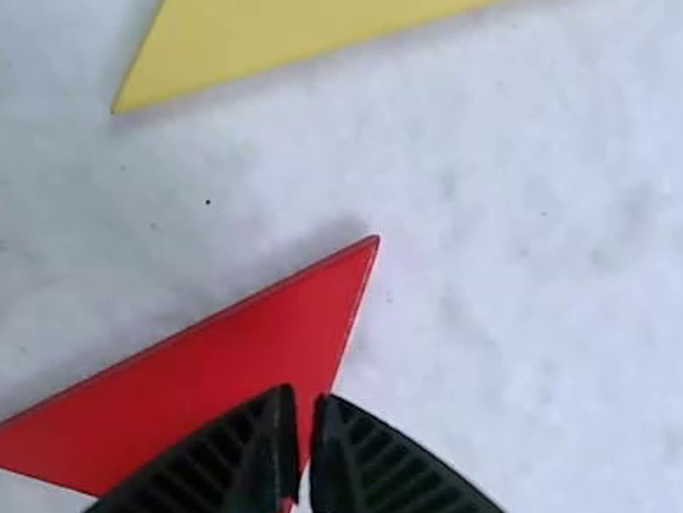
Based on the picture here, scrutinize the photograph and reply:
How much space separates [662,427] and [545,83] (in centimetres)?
7.4

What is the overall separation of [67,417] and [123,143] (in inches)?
2.25

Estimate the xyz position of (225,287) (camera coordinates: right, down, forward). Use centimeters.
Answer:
(-2.3, 0.6, 15.6)

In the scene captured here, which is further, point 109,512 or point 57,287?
point 57,287

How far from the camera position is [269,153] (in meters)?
0.150

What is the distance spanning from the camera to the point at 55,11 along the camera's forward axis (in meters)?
0.144

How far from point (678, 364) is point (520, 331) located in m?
0.032

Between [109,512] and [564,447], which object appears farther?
[564,447]

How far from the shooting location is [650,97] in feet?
0.479

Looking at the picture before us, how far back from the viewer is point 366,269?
0.496 feet

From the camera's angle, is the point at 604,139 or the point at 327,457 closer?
the point at 327,457

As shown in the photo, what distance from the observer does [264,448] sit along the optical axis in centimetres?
11.9

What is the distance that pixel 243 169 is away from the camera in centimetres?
15.1

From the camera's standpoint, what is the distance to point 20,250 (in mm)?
155

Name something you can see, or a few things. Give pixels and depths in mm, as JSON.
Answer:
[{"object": "red triangle", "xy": [194, 387], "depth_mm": 158}]

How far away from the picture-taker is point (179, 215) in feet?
0.502

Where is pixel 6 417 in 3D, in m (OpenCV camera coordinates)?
(-0.070, 0.034, 0.164)

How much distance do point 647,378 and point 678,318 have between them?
0.53 inches
